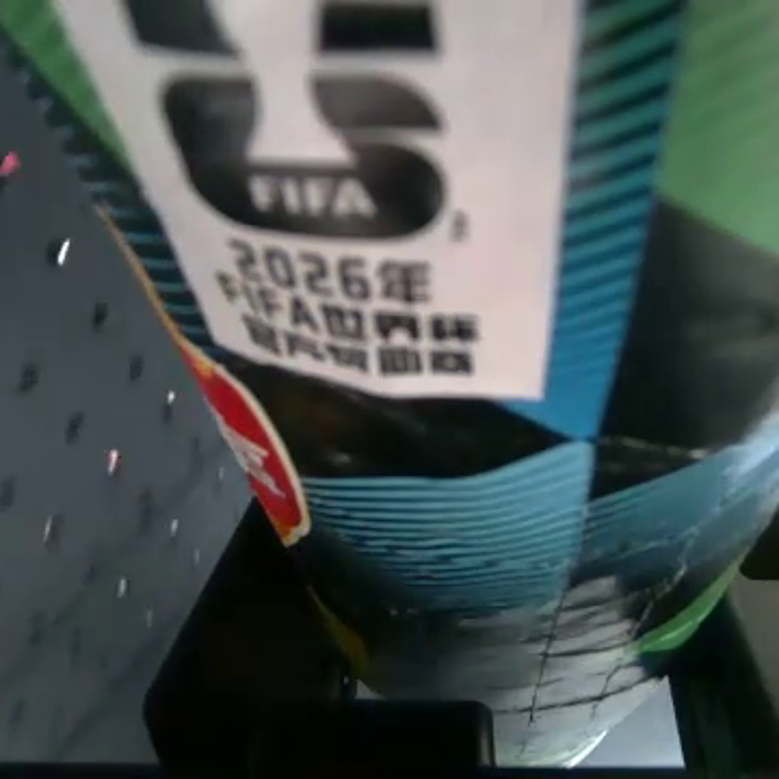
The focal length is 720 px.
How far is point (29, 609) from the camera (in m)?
0.221
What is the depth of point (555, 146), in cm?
3.5
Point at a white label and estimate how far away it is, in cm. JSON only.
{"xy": [347, 161], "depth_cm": 3.7}
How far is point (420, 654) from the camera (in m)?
0.075
